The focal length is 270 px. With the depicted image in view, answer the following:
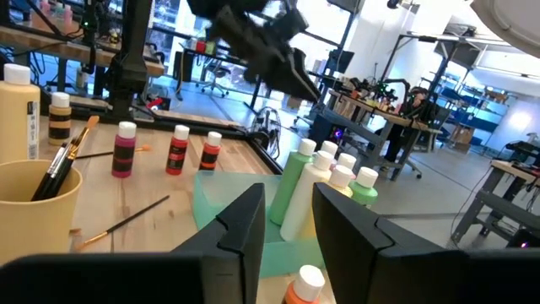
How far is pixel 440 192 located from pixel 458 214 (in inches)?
23.53

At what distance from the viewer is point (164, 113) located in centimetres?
82.8

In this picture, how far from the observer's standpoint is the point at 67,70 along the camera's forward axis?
229.7cm

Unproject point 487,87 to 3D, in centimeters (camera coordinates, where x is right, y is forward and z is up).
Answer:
(407.4, 504.2, 114.4)

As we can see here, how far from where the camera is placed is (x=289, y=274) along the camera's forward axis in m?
0.400

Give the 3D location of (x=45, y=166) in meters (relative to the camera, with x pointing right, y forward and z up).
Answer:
(-0.248, 0.302, -0.020)

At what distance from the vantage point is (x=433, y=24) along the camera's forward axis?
15.134 feet

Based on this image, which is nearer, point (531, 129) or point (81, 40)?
point (81, 40)

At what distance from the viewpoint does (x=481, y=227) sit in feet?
9.710

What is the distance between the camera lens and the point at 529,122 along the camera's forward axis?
4.768 metres

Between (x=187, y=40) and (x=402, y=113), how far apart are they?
3178 mm

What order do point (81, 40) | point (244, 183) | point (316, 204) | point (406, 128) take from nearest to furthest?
point (316, 204), point (244, 183), point (81, 40), point (406, 128)

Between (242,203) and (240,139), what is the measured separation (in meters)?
0.784

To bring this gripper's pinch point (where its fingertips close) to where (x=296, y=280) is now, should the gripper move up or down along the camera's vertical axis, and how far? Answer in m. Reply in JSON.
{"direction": "down", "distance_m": 0.113}

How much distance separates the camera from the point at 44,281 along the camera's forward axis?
0.033 meters

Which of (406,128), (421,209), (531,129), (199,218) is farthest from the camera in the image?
(531,129)

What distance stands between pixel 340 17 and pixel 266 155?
4944 millimetres

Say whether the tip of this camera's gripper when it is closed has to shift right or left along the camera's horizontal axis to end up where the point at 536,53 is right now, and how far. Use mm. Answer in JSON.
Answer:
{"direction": "right", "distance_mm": 214}

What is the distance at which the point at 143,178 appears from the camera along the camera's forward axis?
513mm

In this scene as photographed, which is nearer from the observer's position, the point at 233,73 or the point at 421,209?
the point at 421,209

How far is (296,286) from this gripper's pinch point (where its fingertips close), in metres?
0.200

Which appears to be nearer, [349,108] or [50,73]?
[50,73]

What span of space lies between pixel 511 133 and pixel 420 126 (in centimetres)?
313.3

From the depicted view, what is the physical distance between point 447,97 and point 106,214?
5.871 metres

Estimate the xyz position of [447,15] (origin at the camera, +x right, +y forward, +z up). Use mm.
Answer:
(2982, 4508, 2216)

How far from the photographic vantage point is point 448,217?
118.41 inches

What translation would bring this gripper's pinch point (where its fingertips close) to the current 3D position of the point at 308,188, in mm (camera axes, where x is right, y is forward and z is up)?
(52, 318, -43)
